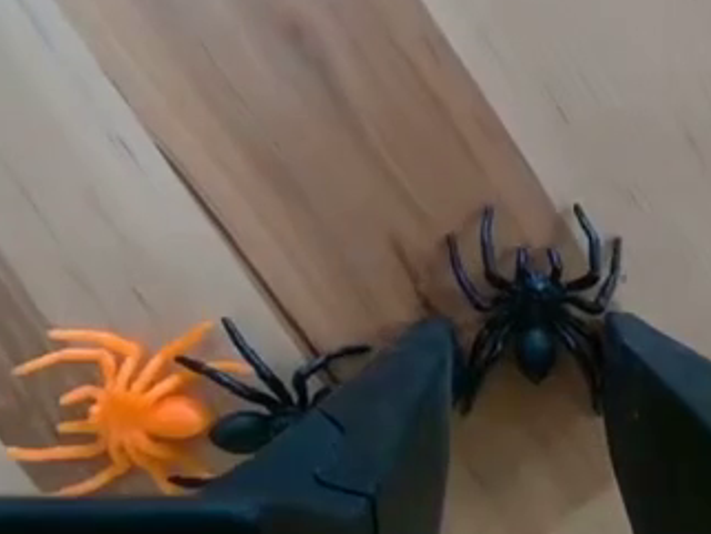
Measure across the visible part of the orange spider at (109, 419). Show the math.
Actual span ≈ 1.9 cm
Edges: (108, 333), (111, 479)
Span in the image = √((111 − 108)² + (479 − 333)²) = 146 px
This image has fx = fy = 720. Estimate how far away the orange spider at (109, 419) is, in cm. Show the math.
Distance from the camera = focal length × actual span / span in the image = 720 × 1.9 / 146 = 9.4 cm
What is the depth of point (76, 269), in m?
0.091
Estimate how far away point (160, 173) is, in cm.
9.1
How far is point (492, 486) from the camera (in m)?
0.098
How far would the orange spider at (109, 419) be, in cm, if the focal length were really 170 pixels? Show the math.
Distance from the camera = focal length × actual span / span in the image = 170 × 1.9 / 146 = 2.2 cm
